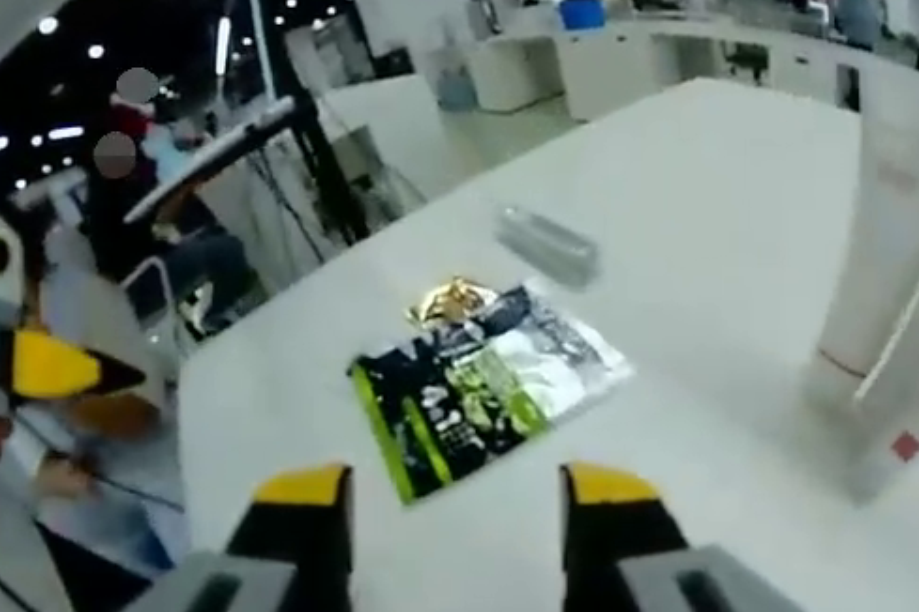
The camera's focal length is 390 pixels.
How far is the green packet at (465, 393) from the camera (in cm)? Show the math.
Real size ≈ 16.1 cm
Opposite edges: (374, 434), (598, 336)
Size in pixels = √((598 - 374)² + (434 - 336)²) = 244 px
Distance = focal length · real size / size in pixels = 390 · 16.1 / 244 = 25.7 cm
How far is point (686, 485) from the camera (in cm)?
15.7
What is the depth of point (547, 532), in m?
0.165
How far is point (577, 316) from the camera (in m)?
0.274
